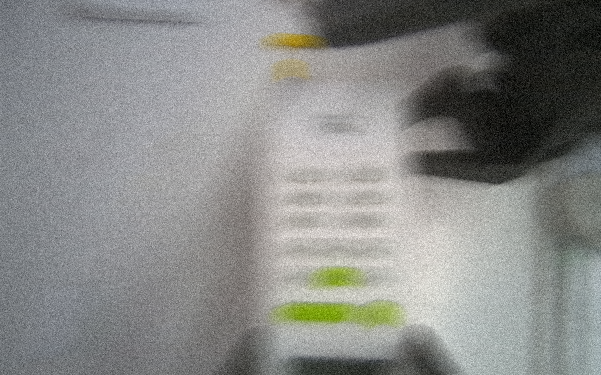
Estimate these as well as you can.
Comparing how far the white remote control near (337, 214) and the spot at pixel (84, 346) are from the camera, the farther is the spot at pixel (84, 346).
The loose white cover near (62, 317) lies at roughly 198 mm from the camera.
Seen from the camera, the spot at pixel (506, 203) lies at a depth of 197 mm.
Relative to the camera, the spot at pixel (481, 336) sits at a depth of 163 mm.
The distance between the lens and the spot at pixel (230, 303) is 190 mm.
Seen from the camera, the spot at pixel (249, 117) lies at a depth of 249 mm.
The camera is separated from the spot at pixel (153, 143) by 247 mm.
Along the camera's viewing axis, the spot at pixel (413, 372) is 69 mm out.
